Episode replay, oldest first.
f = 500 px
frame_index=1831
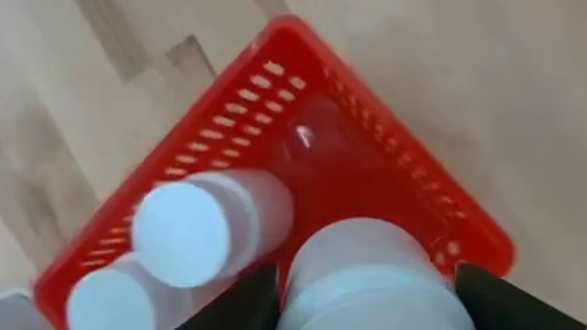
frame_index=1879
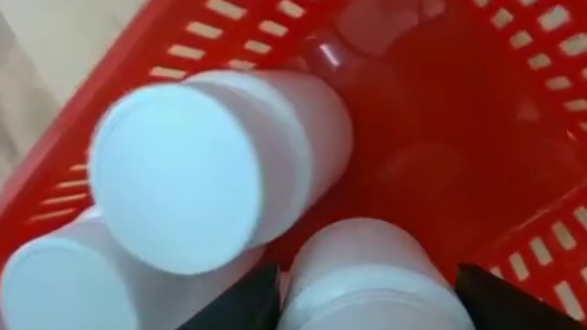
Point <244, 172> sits 8.5cm from the camera.
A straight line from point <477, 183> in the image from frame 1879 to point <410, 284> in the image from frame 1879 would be 8.0cm long.
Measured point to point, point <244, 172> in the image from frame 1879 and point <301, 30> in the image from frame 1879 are 7.6cm apart.
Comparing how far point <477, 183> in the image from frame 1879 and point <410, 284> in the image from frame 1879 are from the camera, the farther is point <477, 183> in the image from frame 1879.
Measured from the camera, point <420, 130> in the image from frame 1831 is 21.6cm away.
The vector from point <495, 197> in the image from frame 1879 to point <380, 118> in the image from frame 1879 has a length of 4.1cm.
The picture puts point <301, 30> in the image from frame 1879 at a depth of 14.8cm.
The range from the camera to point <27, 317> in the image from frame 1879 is 10.4cm.
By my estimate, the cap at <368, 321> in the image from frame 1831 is 6.6cm from the camera.
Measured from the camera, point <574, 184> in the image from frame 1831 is 20.3cm away.
